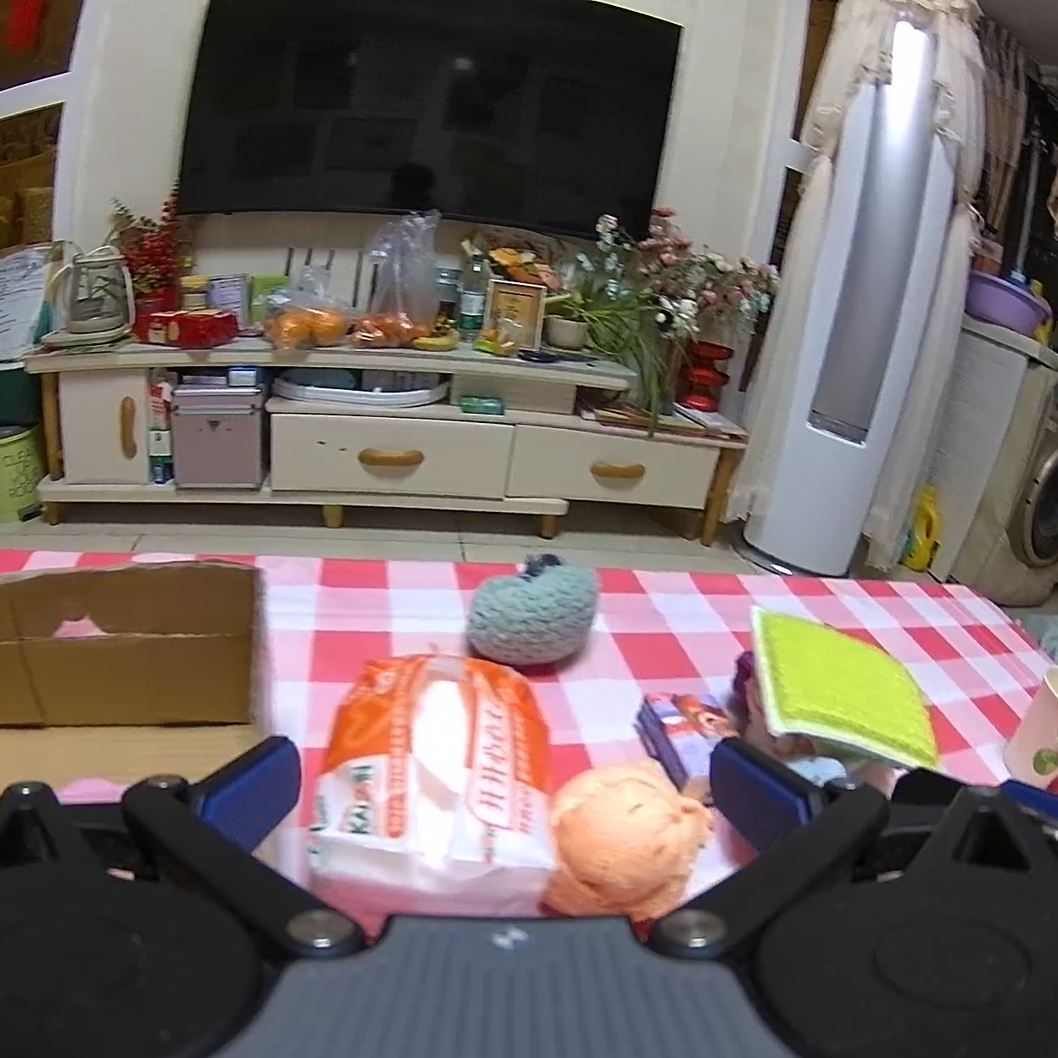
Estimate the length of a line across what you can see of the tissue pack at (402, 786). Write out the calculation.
Physical span ≈ 9.3 cm
Opposite edges: (315, 789), (550, 782)
Span in the image = √((550 − 315)² + (789 − 782)²) = 235 px
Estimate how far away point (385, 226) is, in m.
1.177
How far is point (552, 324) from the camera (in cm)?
136.6
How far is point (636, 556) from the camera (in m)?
1.481
